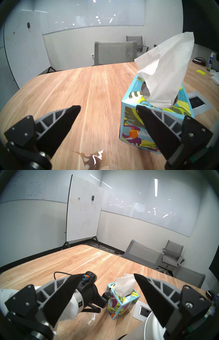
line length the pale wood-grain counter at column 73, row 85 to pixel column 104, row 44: 62 cm
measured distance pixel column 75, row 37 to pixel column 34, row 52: 103 cm
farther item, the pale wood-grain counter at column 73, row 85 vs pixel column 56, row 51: pixel column 56, row 51
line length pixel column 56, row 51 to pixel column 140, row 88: 262 cm
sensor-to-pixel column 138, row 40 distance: 204 cm
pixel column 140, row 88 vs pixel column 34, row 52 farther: pixel column 34, row 52
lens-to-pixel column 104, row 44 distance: 86 cm
